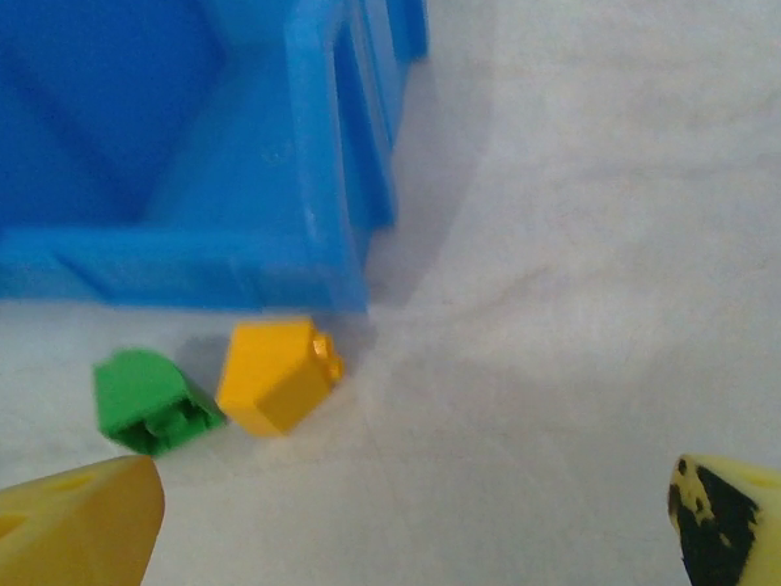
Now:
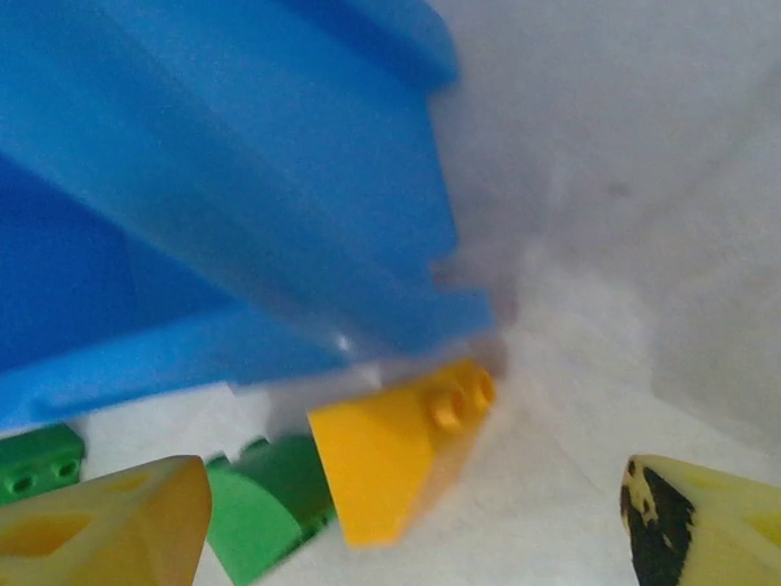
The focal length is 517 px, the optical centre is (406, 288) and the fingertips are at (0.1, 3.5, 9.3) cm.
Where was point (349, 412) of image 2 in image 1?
[270, 331]
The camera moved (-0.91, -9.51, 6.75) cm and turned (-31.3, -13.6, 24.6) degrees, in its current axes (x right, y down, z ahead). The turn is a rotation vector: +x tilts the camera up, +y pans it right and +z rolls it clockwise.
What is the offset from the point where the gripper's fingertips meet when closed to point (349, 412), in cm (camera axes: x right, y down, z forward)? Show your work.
In image 1: (270, 331)
Lens distortion: small
Without the rotation = (270, 331) rotated by (31.3, 13.6, -24.6) degrees = (357, 73)
Shift in y = 73 - 412 = -339 px
Pixels from centre = 73 - 288 = -215 px
Depth = (focal length * move down - pixels from centre * move ahead) / shift = (517 * (-9.51) - (-215) * 6.75) / (-339) = (-4916.67 - (-1451.25)) / (-339) = -3465.42 / (-339) = 10.2 cm
Right of the camera = (x - centre x) * depth / focal length = (349 - 406) * 10.2 / 517 = -1.1 cm
Down from the camera = (y - centre y) * depth / focal length = (412 - 288) * 10.2 / 517 = 2.4 cm
Offset = (right, down, depth) - fingertips = (-1.1, 2.4, 10.2) - (0.1, 3.5, 9.3) = (-1.2, -1.1, 0.9) cm
Between the fingers? maybe
